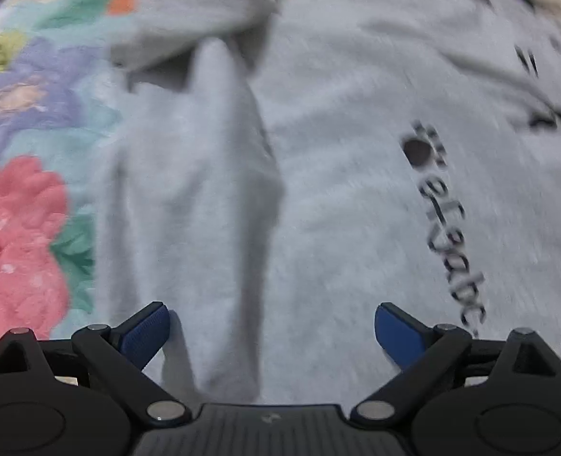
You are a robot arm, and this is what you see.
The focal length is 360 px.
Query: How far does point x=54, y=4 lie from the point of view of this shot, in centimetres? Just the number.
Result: 28.1
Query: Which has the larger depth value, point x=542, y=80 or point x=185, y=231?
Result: point x=542, y=80
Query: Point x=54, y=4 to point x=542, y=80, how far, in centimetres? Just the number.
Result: 53.9
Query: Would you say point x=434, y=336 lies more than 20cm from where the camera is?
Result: no
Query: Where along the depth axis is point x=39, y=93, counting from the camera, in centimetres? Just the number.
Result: 22.8
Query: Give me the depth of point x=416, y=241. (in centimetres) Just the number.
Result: 19.8
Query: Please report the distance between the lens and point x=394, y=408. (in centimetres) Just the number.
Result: 6.1
